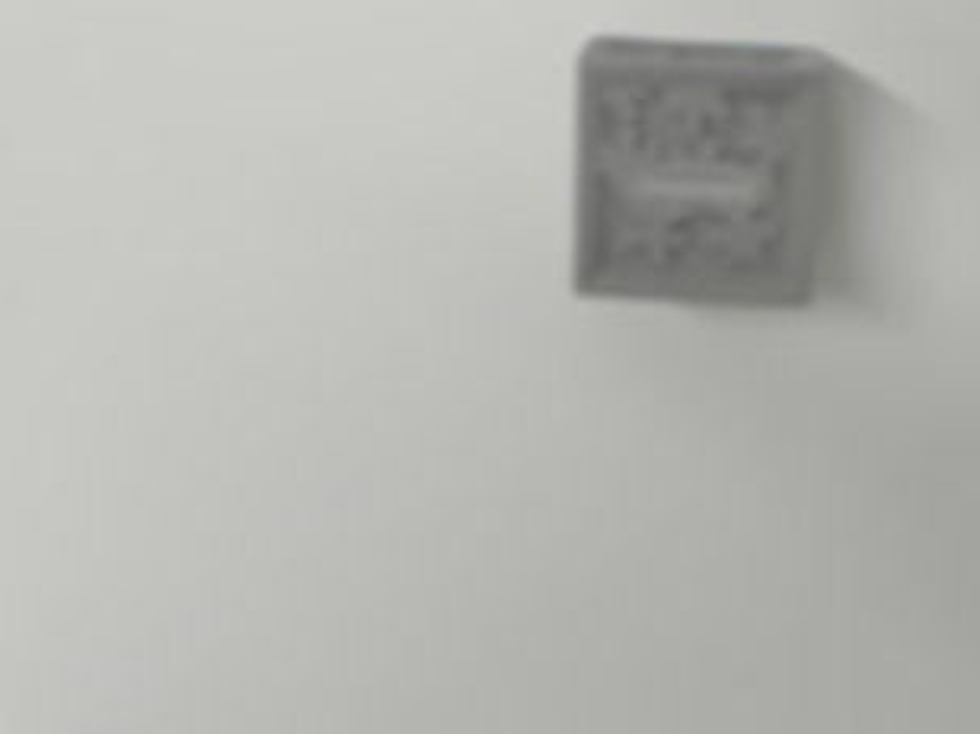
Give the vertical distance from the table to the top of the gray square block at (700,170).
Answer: 5 cm
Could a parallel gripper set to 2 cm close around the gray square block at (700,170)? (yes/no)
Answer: no
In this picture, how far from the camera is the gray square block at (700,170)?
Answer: 36 cm
